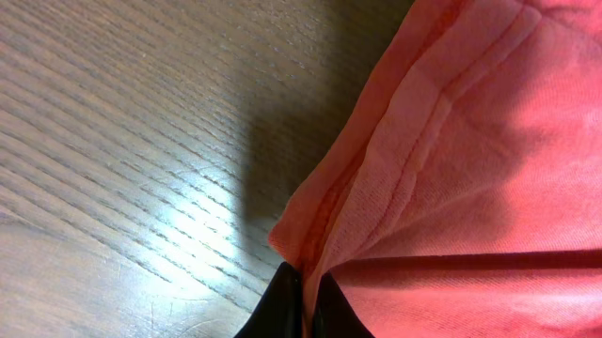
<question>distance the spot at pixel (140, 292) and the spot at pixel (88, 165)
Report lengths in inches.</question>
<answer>About 2.3 in.</answer>
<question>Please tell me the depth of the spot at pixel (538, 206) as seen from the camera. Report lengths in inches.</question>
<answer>About 5.1 in.</answer>
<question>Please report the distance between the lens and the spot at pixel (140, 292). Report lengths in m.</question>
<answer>About 0.133 m.</answer>
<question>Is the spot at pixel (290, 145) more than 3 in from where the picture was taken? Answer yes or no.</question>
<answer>Yes.</answer>
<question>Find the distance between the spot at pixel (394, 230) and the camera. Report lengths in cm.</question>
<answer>About 12.4 cm.</answer>
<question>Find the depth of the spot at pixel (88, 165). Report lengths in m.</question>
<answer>About 0.123 m.</answer>
